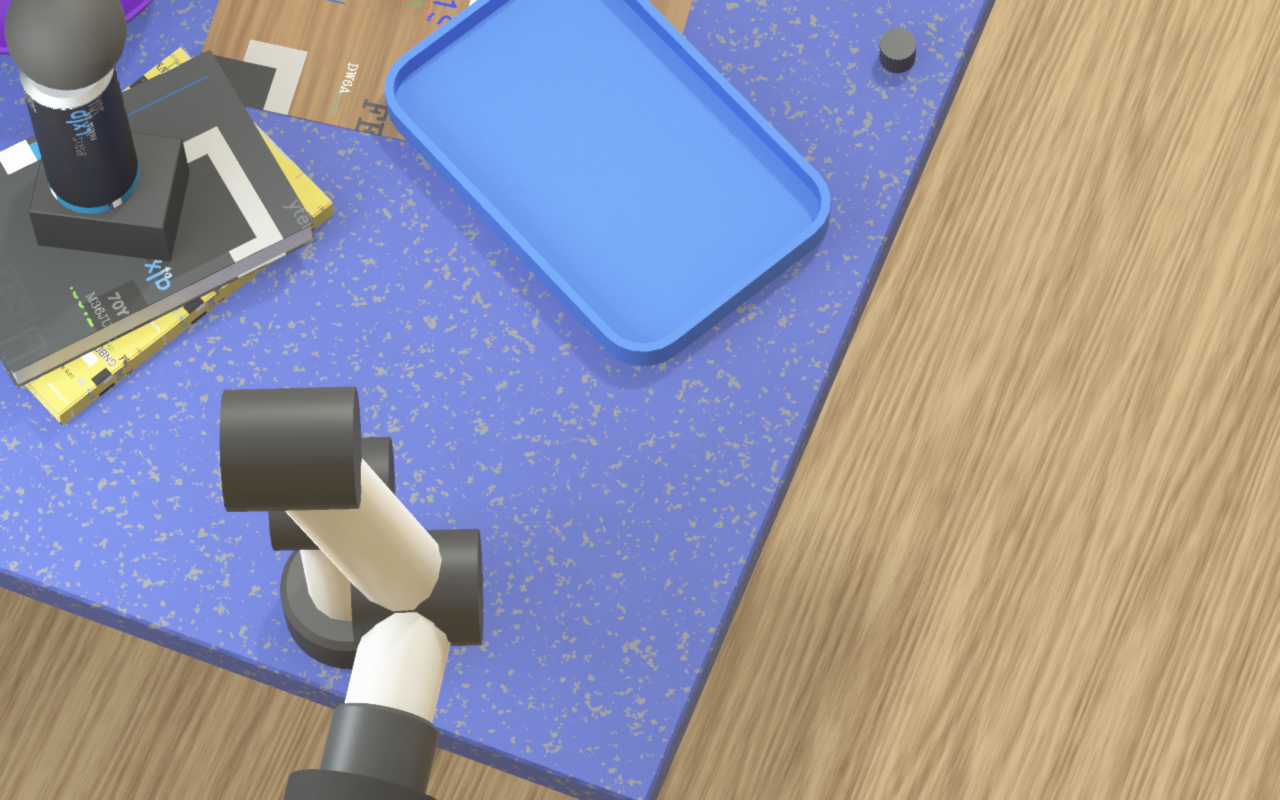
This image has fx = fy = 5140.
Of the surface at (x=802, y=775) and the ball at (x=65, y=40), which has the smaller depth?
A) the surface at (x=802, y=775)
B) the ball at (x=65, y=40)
B)
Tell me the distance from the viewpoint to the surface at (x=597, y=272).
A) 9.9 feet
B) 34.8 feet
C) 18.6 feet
A)
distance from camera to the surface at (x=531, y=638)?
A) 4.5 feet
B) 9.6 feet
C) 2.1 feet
B)
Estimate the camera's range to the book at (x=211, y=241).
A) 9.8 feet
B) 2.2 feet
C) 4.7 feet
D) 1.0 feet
A)
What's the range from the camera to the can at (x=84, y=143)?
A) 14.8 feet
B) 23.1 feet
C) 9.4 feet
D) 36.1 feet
C)
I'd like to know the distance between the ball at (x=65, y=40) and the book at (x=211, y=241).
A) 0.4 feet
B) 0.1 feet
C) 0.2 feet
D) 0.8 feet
D)
